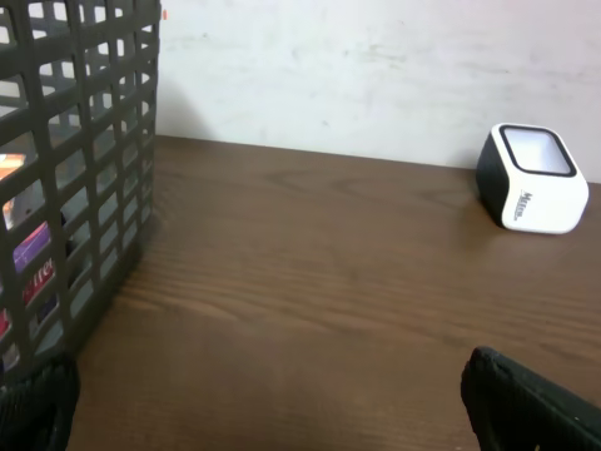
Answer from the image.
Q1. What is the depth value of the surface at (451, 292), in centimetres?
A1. approximately 38.6 centimetres

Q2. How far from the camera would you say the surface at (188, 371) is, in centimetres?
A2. approximately 27.3 centimetres

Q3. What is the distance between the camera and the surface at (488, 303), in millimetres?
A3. approximately 379 millimetres

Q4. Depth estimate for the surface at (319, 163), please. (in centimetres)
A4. approximately 59.4 centimetres

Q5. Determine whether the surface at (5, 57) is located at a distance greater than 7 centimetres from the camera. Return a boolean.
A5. true

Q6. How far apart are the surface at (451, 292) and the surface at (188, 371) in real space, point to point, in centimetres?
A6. approximately 24.6 centimetres

